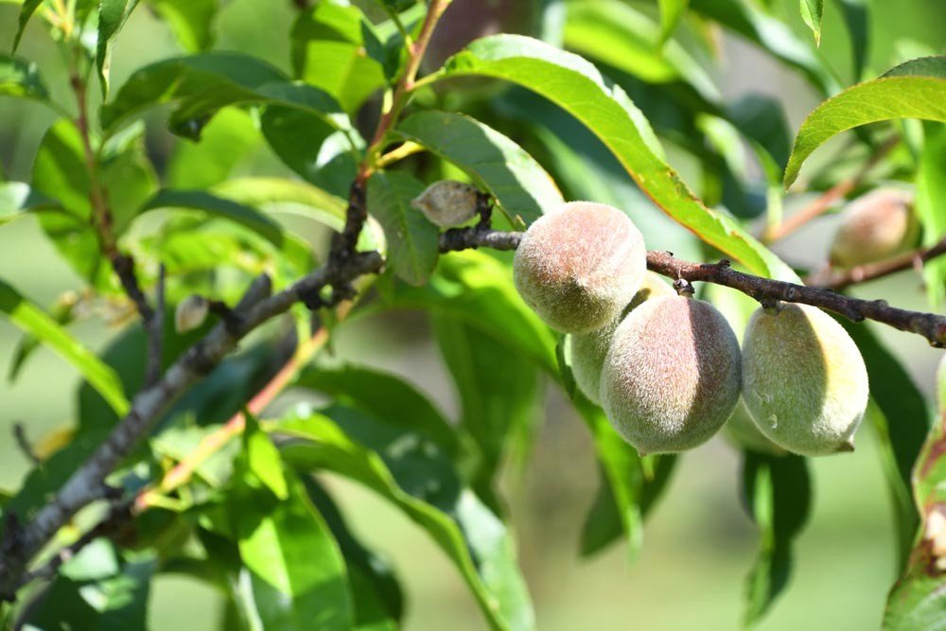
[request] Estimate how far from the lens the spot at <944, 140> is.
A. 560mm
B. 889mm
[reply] A
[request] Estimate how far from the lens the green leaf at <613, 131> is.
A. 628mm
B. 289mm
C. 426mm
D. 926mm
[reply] C
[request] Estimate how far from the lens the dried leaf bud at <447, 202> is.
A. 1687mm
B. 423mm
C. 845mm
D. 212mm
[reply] B
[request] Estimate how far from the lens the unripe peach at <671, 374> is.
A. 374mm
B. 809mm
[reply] A
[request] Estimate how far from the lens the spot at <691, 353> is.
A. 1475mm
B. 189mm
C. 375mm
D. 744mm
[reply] C
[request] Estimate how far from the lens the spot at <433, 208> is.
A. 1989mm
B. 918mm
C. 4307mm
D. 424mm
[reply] D
